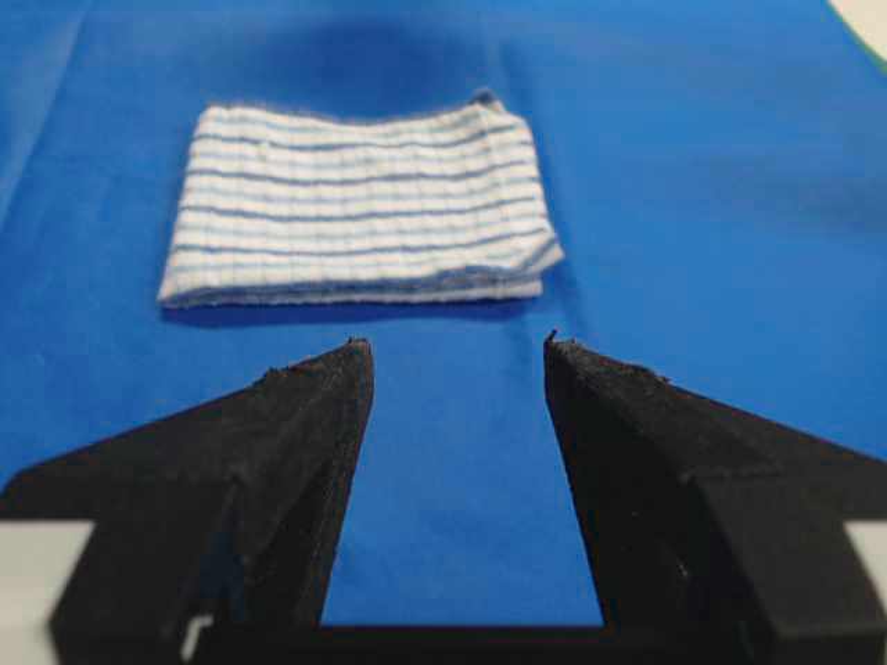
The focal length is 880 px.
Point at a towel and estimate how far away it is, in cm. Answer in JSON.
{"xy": [306, 208], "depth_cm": 45.4}
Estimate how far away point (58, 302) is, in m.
0.41
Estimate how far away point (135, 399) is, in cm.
37.7
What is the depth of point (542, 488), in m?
0.35
